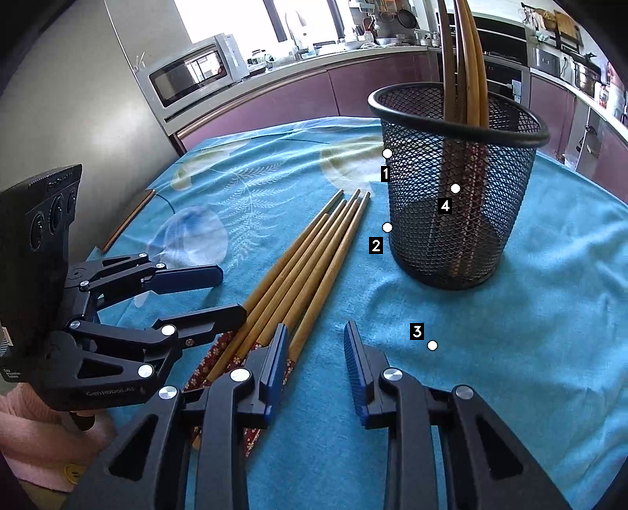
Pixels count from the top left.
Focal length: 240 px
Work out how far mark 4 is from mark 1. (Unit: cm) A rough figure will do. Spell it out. Four centimetres.
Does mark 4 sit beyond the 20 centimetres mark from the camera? No.
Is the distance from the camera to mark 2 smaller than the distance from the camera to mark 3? No.
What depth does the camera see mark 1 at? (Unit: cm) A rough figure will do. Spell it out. Ten centimetres.
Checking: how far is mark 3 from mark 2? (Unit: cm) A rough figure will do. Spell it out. Nine centimetres.
